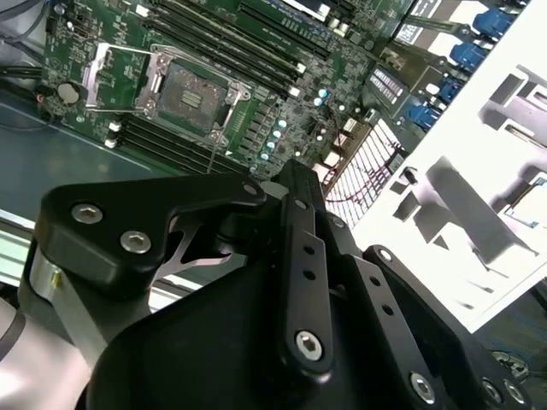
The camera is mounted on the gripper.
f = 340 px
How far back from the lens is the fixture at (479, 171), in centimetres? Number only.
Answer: 38.4
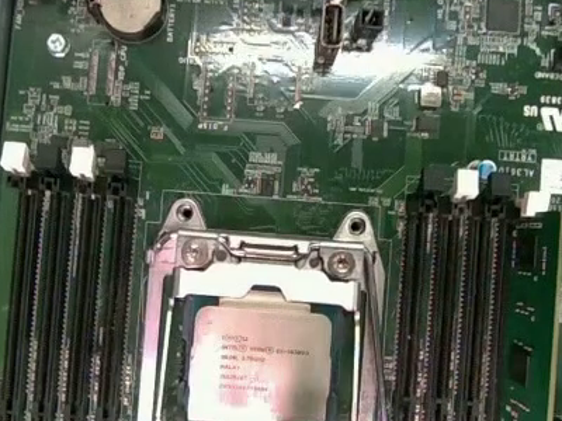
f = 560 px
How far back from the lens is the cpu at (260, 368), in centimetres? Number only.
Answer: 17.2
